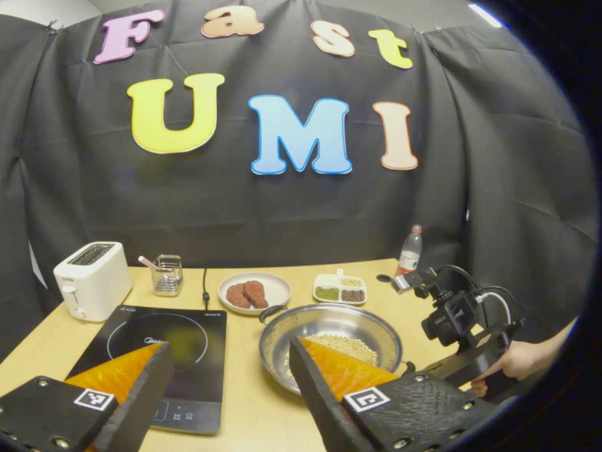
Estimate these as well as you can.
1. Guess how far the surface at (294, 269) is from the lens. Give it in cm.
92.1 cm
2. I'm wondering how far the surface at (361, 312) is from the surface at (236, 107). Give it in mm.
790 mm
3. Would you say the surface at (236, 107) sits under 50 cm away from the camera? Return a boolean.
false
